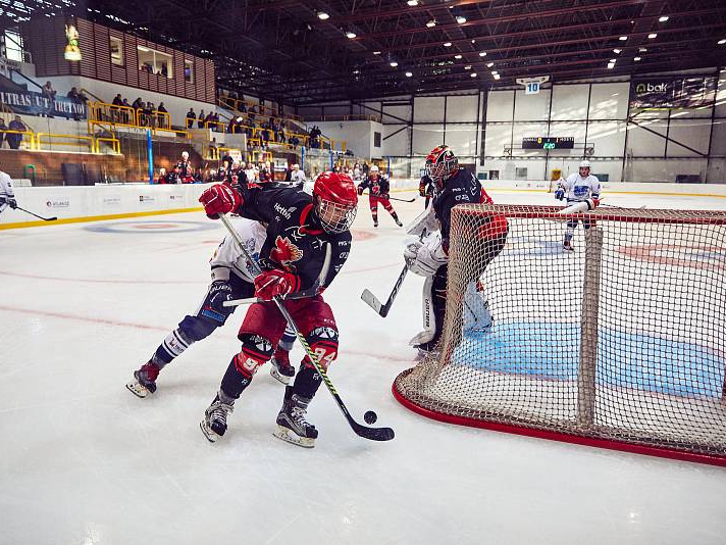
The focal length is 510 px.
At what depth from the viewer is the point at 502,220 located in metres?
2.87

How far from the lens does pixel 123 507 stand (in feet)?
5.49

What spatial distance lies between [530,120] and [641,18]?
12.9m

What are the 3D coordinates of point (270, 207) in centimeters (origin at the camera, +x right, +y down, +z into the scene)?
(-39, -27, 214)

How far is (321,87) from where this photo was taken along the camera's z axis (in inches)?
1177

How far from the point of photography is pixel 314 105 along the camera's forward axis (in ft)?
117

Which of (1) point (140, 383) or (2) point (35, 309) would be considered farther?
(2) point (35, 309)

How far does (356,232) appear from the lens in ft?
31.9

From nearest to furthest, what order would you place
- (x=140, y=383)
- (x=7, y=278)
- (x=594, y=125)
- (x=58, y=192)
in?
1. (x=140, y=383)
2. (x=7, y=278)
3. (x=58, y=192)
4. (x=594, y=125)

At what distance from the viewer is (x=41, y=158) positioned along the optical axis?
11.5 metres

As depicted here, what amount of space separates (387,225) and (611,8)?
13175mm

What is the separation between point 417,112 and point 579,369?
106 ft

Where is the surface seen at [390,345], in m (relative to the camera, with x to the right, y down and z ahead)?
(0.18, 0.49, 3.42)

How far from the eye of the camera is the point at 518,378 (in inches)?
110

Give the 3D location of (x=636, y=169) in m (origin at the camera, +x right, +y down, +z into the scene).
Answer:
(14.83, -5.55, 28.00)

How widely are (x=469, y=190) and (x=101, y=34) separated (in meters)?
18.1

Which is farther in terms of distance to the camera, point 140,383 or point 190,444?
point 140,383

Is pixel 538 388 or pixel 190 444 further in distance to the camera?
pixel 538 388

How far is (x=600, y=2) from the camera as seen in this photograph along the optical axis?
16179mm

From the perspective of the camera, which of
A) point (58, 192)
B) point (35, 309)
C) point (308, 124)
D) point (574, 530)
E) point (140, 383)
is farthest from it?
point (308, 124)

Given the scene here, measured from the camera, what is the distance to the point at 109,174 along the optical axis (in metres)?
11.6

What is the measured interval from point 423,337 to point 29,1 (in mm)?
20164

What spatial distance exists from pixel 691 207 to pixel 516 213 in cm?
1778
